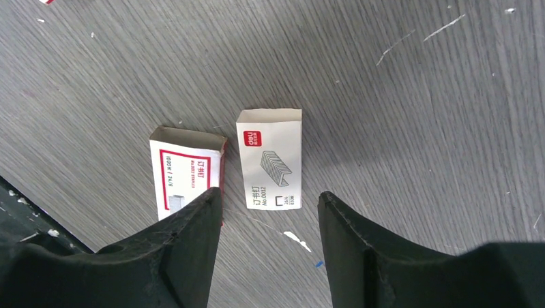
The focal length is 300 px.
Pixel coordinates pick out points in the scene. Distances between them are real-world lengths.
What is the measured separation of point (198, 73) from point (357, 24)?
0.08 meters

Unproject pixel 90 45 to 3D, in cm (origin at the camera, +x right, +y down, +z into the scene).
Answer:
(-8.7, -5.2, 14.0)

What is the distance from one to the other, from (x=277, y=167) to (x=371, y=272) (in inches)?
3.45

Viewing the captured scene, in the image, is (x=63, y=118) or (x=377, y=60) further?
(x=63, y=118)

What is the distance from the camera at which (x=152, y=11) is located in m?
0.13

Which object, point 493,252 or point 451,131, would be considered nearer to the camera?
point 493,252

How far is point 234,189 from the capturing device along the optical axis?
0.597 feet

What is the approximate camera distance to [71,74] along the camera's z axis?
0.15 meters

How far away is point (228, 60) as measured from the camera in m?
0.14

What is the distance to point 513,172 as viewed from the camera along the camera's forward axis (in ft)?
0.52

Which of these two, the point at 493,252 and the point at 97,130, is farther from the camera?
the point at 97,130

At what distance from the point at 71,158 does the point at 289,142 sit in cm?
13.6

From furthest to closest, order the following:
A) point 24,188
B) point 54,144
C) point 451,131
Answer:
point 24,188 > point 54,144 > point 451,131

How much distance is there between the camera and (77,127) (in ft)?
0.55

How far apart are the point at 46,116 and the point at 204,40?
4.09 inches

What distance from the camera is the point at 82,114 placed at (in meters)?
0.16

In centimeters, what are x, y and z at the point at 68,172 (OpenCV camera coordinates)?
(-12.9, 1.1, 18.5)

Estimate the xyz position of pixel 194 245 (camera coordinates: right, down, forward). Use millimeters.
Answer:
(-26, 30, 96)

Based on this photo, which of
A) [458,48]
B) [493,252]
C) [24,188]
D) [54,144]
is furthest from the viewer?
[24,188]

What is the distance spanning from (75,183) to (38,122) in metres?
0.04

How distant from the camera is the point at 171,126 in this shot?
161mm

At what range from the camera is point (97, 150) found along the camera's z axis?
17.4 centimetres

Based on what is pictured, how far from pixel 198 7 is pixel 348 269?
0.12 meters
